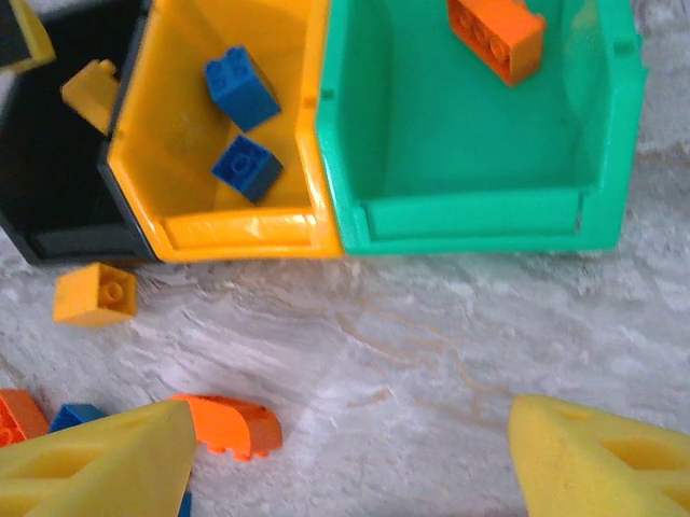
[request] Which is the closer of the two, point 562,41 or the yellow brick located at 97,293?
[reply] Point 562,41
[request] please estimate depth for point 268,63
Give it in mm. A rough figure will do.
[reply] 314 mm
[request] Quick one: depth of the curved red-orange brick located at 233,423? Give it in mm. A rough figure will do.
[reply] 206 mm
